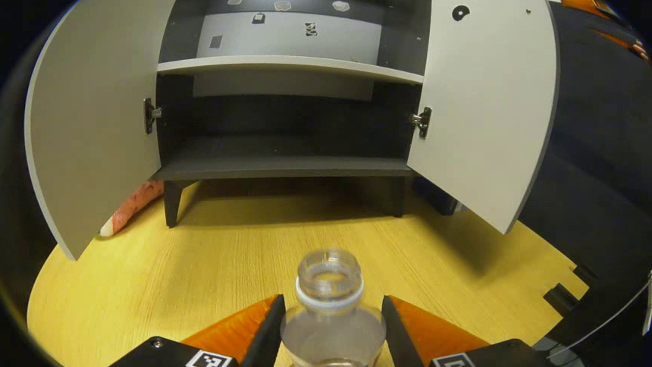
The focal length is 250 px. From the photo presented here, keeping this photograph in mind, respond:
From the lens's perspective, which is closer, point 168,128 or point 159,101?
point 159,101

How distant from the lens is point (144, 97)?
0.785 feet

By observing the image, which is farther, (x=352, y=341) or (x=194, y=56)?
(x=194, y=56)

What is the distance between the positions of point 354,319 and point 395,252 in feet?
0.98

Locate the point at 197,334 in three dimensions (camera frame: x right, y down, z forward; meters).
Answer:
(-0.063, 0.080, 0.082)

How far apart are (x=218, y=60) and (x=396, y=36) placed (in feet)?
1.37

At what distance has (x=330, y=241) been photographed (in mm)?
394

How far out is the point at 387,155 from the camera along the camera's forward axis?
0.46 metres

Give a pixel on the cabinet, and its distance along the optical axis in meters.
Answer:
(293,65), 0.321 meters

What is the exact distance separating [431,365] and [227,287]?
289 mm

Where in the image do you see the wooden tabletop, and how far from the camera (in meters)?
(217, 263), 0.315 meters

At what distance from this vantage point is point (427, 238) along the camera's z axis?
0.41m

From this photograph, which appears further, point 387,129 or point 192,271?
point 387,129

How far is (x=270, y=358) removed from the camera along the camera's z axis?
0.09m

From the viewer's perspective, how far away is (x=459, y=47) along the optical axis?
26.6cm

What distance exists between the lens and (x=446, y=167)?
12.50 inches

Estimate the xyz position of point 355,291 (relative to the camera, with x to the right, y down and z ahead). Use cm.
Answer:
(1.3, 5.4, 9.7)

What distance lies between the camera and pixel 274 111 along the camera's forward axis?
542 mm

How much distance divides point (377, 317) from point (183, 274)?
0.30m
